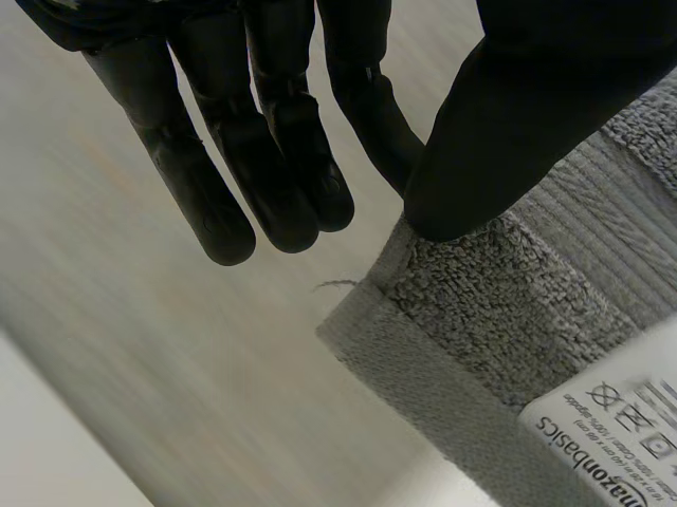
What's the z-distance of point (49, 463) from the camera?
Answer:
43.6 cm
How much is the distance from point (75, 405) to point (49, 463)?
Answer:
8.3 cm
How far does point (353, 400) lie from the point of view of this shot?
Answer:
58.0 cm
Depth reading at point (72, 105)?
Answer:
52.7 cm
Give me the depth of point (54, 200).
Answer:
51.7 cm
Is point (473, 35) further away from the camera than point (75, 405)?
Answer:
yep
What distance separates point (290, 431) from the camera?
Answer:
56.0 cm
